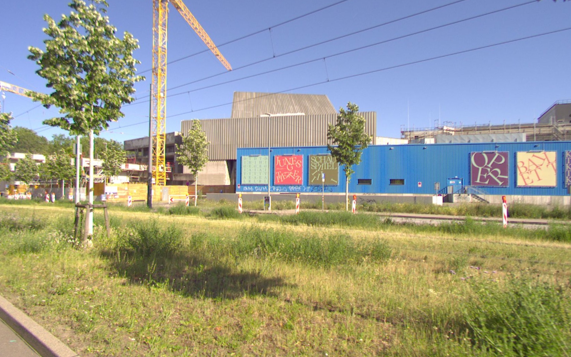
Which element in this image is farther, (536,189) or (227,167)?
(227,167)

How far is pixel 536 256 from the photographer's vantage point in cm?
816

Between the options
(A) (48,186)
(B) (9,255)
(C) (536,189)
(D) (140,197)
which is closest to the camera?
(B) (9,255)

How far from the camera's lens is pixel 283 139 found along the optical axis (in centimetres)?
7474

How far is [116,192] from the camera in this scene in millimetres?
52971

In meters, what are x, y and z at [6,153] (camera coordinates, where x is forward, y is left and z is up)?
(15.76, 12.55, 1.12)

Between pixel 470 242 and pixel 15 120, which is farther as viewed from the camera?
pixel 15 120

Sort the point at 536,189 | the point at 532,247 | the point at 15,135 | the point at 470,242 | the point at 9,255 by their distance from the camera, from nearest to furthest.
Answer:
the point at 9,255, the point at 532,247, the point at 470,242, the point at 15,135, the point at 536,189

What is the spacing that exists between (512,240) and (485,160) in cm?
4203

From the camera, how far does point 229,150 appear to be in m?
77.4

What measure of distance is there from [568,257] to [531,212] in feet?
64.2

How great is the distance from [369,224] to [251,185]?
40859 mm

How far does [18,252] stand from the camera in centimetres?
732

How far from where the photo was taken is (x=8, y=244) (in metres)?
8.42

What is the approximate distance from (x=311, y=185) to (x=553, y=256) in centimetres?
4490

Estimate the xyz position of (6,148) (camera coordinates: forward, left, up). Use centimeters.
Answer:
(1568, 1250, 133)

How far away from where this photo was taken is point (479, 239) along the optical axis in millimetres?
11397

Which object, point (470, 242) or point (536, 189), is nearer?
point (470, 242)

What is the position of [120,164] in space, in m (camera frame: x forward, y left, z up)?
(31.91, 14.92, 1.23)

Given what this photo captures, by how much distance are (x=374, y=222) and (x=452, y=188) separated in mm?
35080

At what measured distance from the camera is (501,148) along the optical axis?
1874 inches

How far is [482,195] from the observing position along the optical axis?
47695 millimetres

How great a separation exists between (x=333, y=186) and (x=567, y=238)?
136 ft
